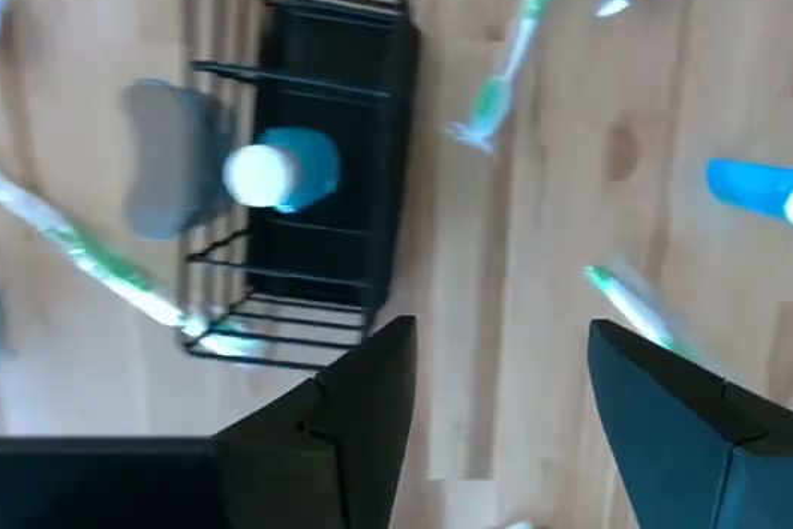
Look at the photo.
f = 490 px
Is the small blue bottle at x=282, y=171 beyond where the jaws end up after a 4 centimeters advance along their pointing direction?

yes

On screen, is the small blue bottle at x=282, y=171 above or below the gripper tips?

above

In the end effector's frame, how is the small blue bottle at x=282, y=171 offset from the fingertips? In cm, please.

7.5 left, then 2.7 up, then 8.0 forward

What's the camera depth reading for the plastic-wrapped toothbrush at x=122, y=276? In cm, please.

27.6

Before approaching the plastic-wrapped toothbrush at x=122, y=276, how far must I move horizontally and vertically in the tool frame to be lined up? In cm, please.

20.5 left, then 4.6 down

